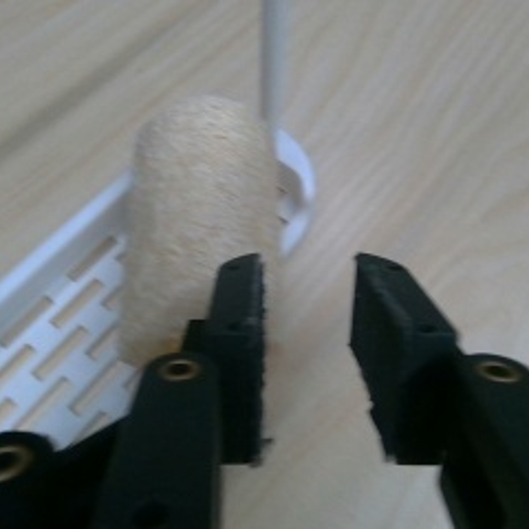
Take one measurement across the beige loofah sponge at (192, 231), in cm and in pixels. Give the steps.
True span ≈ 4.4 cm
Edges: (128, 228), (278, 237)
Span in the image = √((278 − 128)² + (237 − 228)²) = 150 px
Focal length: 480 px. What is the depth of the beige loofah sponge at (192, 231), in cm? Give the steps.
Depth = focal length × true span / span in the image = 480 × 4.4 / 150 = 14.1 cm
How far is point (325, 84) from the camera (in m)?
0.226
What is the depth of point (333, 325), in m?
0.174
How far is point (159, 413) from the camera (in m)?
0.062
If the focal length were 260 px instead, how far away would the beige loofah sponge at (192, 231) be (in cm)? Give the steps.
Depth = focal length × true span / span in the image = 260 × 4.4 / 150 = 7.6 cm
